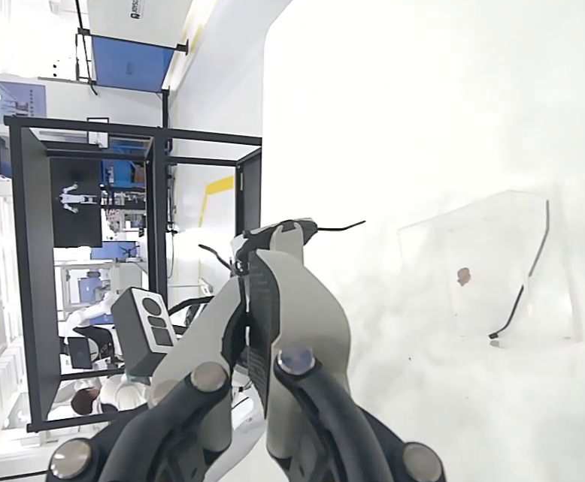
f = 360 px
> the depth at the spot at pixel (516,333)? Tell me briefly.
Roughly 254 mm from the viewpoint.
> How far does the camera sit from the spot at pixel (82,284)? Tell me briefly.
I'd say 3603 mm.
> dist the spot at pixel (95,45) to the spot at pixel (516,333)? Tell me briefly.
They're about 3880 mm apart.
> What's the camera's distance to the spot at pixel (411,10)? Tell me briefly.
Roughly 338 mm.
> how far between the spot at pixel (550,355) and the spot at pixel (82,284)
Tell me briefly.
Estimated: 4137 mm.
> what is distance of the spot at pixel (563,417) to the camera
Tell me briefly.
225 mm or so.
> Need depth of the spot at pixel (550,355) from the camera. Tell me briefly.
Roughly 234 mm from the viewpoint.
